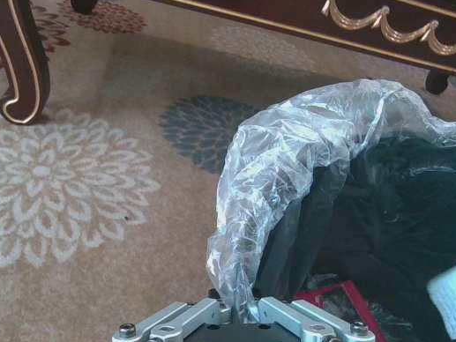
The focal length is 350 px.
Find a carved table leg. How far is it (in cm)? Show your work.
Pixel: (436, 81)
Edge pixels: (426, 79), (446, 86)
Size in the image = √((446 − 426)² + (86 − 79)²) = 21 px
Physical size ≈ 9.5 cm
Distance = focal length × physical size / size in the image = 350 × 9.5 / 21 = 158.3 cm
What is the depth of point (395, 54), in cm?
70.3
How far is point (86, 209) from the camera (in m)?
0.644
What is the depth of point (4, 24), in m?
0.611
